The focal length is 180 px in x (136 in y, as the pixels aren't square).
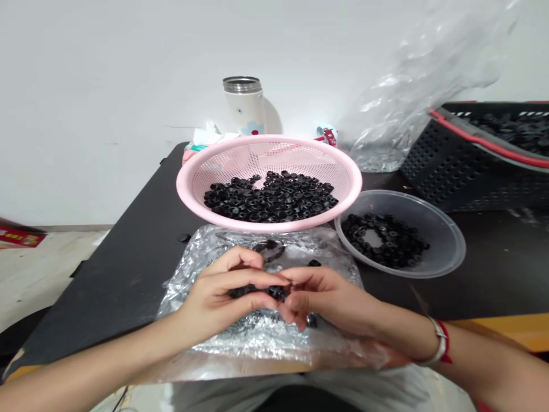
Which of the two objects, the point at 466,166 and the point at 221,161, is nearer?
the point at 466,166

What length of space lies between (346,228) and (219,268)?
20.8cm

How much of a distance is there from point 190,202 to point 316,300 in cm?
21.3

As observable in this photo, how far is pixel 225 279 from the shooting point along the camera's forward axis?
0.563 feet

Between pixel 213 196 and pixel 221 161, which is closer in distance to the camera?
pixel 213 196

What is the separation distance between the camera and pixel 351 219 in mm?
302

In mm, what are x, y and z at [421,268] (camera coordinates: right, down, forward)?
(202, 113, 225)

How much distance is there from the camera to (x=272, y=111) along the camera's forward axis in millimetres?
436

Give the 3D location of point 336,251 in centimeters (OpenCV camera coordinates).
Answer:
(10.1, 9.8, 28.0)

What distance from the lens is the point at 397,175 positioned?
0.419 metres

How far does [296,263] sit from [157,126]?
1087 millimetres

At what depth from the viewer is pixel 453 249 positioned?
210 mm

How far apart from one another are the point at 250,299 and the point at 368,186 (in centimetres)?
37.4

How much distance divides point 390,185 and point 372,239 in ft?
0.632

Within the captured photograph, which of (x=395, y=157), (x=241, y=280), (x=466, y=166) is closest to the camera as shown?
(x=241, y=280)

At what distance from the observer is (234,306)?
0.549 feet

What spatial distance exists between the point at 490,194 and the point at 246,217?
404mm

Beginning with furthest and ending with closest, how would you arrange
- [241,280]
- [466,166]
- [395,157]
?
[395,157], [466,166], [241,280]

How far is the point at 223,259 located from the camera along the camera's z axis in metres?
0.196

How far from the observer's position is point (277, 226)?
0.219m

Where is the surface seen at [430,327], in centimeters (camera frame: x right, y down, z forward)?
(15.4, 16.0, 16.1)

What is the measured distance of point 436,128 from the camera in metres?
0.296

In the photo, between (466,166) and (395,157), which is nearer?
(466,166)
